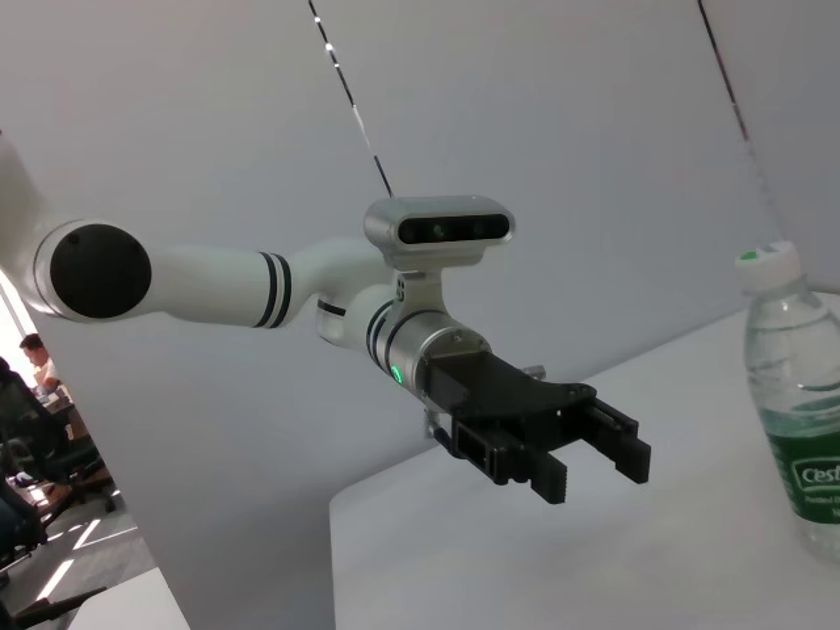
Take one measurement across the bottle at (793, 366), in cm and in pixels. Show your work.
Physical span ~ 17.8 cm
Opposite edges: (783, 241), (809, 542)
Span in the image = sqrt((809 - 783)**2 + (542 - 241)**2) = 302 px
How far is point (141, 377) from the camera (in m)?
0.88
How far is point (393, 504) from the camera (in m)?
0.79
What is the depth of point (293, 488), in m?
0.92
